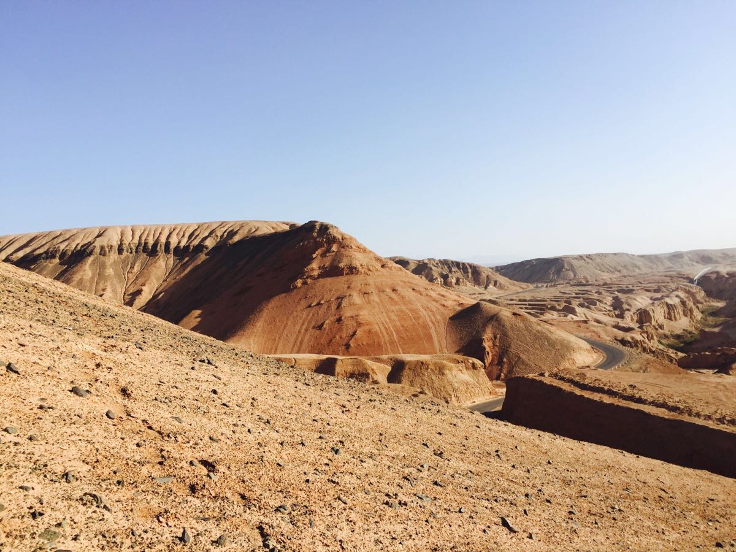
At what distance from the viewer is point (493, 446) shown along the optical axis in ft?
40.0

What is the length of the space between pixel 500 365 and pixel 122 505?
40.6m

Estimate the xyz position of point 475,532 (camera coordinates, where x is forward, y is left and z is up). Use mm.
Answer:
(7414, -1807, -4324)

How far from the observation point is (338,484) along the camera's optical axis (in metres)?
7.64

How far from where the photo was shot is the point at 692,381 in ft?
83.6

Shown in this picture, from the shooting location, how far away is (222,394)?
32.2 ft

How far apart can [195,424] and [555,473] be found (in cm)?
900

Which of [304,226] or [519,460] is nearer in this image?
[519,460]

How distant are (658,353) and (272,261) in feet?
159

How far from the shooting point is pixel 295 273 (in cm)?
5484

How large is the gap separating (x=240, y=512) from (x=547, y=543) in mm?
5471

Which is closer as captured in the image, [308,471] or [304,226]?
[308,471]

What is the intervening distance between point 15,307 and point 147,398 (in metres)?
5.51

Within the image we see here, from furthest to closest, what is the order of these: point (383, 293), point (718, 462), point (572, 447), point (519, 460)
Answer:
point (383, 293) → point (718, 462) → point (572, 447) → point (519, 460)

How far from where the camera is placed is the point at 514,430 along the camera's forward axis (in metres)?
14.5

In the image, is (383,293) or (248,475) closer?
(248,475)

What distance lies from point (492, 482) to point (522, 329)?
123 feet

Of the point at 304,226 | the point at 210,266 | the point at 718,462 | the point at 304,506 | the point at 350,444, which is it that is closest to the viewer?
the point at 304,506

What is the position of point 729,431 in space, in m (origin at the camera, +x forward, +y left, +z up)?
(17.70, -14.58, -6.27)

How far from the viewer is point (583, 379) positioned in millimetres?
26266

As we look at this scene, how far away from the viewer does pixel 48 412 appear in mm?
6332

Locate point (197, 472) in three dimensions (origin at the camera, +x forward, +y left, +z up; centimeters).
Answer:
(648, 252, -290)

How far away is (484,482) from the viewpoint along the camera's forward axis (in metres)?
9.62
